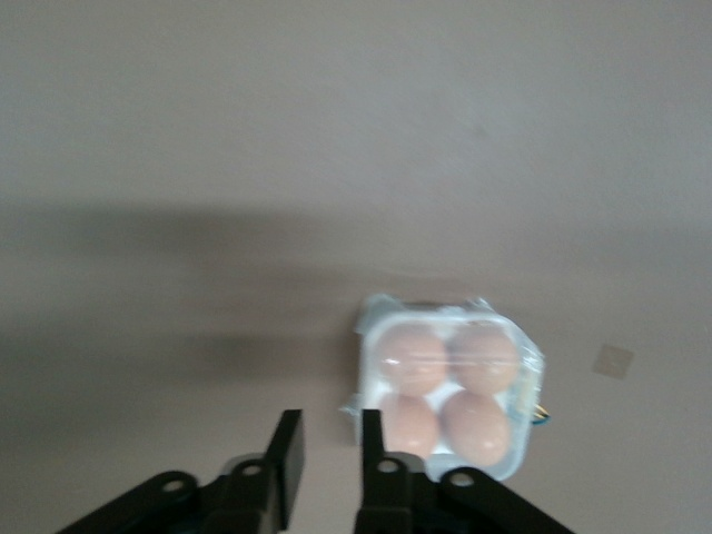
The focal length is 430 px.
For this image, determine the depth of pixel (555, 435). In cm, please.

33.3

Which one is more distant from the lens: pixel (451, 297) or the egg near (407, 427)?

pixel (451, 297)

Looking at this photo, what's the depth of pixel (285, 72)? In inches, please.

9.9

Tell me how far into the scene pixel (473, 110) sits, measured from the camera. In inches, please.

10.7

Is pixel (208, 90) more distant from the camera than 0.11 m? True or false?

true

